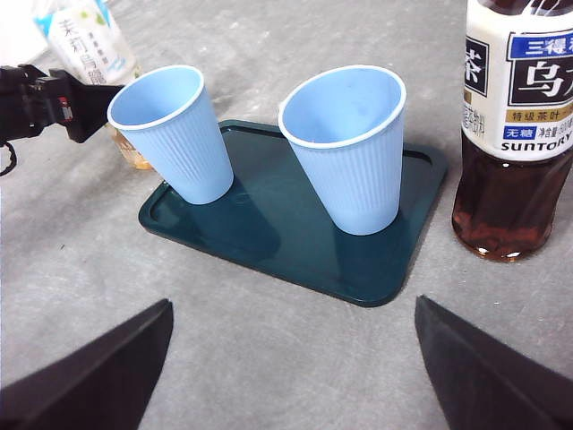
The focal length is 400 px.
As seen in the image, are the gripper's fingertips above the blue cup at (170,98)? no
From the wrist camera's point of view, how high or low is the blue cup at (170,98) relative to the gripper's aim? up by 3.7 centimetres
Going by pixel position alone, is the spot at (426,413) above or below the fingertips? below
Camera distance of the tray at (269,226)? about 36.0 centimetres
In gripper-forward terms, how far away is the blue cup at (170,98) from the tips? about 28.2 centimetres
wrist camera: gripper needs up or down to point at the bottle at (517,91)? up
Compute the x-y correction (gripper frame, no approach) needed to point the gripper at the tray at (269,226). left by 2.2 centimetres / down by 6.8 centimetres
